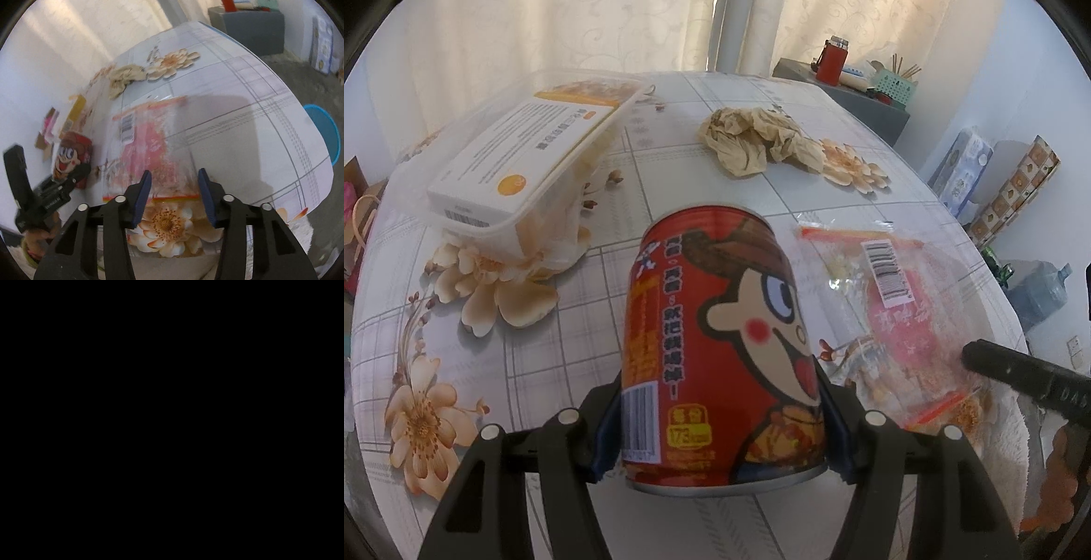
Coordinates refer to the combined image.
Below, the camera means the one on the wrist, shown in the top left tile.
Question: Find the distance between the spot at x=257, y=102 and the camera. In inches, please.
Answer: 5.1

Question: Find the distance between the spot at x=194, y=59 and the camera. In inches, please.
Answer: 7.9

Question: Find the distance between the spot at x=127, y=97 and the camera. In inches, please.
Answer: 8.9

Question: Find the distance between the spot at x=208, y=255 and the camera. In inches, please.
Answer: 3.5

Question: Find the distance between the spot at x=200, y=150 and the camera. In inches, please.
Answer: 5.3

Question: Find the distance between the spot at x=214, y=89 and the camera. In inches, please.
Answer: 6.2

